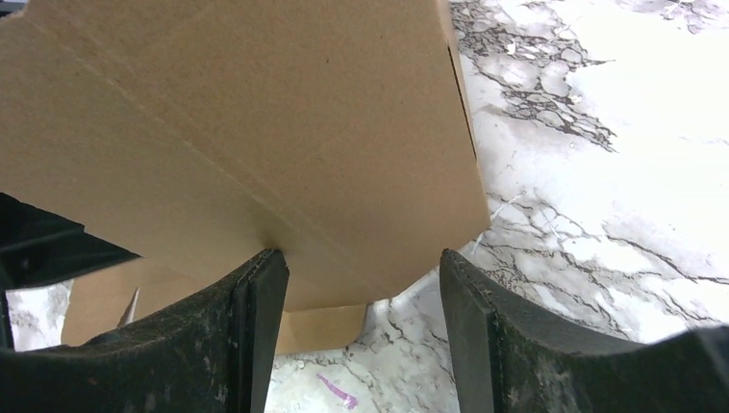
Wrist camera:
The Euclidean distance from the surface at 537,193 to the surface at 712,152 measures 7.9 cm.
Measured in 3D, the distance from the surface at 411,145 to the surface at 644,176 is 13.9 cm.
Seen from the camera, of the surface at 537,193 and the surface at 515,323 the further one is the surface at 537,193.
